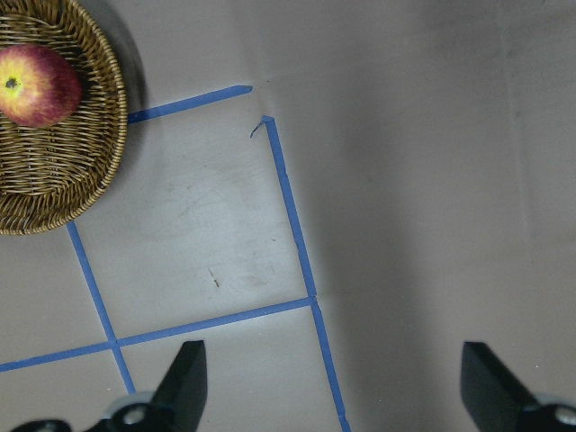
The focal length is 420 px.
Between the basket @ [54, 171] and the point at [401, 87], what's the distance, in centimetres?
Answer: 36.2 centimeters.
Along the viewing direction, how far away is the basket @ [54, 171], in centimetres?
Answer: 43.2 centimeters.
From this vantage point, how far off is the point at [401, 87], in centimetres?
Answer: 41.1 centimeters.
